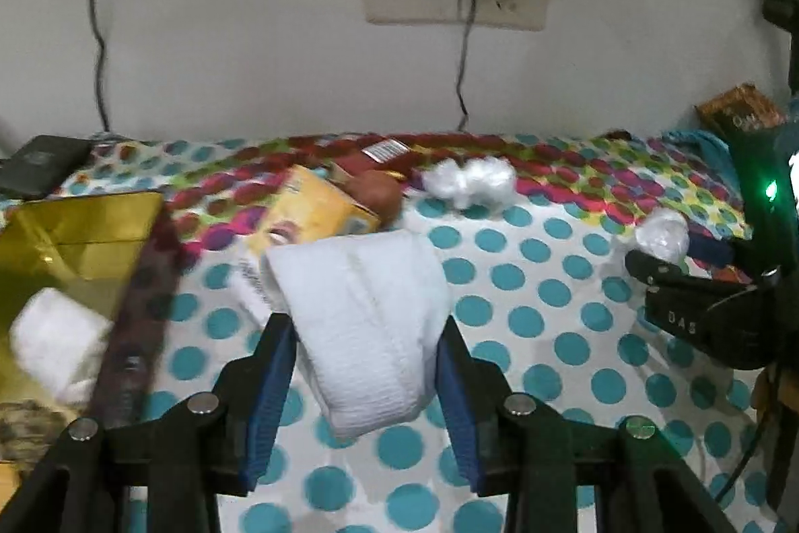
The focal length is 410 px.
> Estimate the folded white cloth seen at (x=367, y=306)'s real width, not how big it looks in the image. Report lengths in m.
About 0.044 metres.
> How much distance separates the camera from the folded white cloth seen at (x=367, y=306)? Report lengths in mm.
The depth is 106 millimetres.
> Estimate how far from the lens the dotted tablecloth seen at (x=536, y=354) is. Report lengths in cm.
Roughly 21.9 centimetres.
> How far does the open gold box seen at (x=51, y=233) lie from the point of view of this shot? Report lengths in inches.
About 11.1 inches.
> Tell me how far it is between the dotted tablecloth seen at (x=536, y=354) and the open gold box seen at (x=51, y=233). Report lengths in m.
Close to 0.380 metres.
